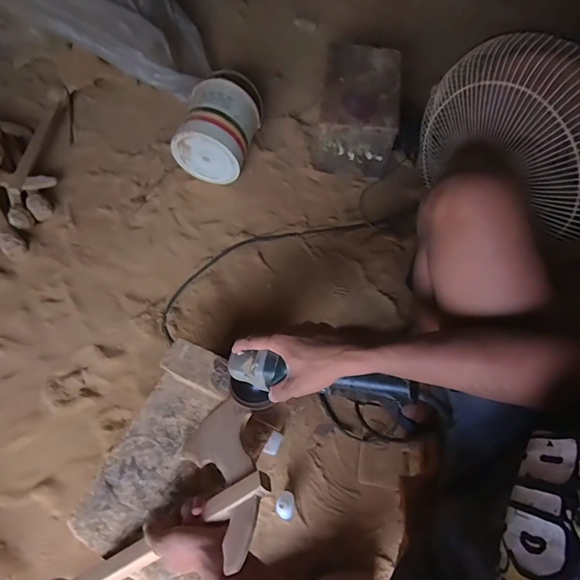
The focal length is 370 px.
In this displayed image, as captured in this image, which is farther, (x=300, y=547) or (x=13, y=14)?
(x=13, y=14)

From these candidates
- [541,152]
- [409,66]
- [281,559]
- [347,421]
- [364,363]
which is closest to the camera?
[364,363]

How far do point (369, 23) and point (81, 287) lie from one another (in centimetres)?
129.6

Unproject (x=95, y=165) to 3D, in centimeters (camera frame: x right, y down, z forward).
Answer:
(-52.4, -33.4, 104.5)

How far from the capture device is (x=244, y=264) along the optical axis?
929 millimetres

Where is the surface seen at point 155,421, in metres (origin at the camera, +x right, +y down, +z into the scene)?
(-0.219, 0.216, 0.605)

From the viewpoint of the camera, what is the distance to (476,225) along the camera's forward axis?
1.323ft

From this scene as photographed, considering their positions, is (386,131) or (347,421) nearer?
(347,421)

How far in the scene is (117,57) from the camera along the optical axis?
102.5 cm

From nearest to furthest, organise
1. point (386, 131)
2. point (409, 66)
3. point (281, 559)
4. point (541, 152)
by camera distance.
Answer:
1. point (541, 152)
2. point (281, 559)
3. point (386, 131)
4. point (409, 66)

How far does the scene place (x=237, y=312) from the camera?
0.880m

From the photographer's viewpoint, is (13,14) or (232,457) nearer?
(232,457)

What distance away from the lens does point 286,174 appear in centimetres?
106.8

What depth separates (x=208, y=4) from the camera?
130.3 centimetres

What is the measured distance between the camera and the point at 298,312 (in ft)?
2.911

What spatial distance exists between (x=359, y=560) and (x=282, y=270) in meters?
0.615

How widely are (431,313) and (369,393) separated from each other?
14.0cm

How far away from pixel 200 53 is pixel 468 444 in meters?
1.236

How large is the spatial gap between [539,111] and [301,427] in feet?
2.097

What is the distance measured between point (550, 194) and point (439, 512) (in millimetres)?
434

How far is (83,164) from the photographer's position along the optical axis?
1.040 meters

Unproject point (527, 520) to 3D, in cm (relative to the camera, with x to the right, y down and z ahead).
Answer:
(18.9, 18.4, 28.5)

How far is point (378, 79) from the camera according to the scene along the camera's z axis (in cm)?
96.9
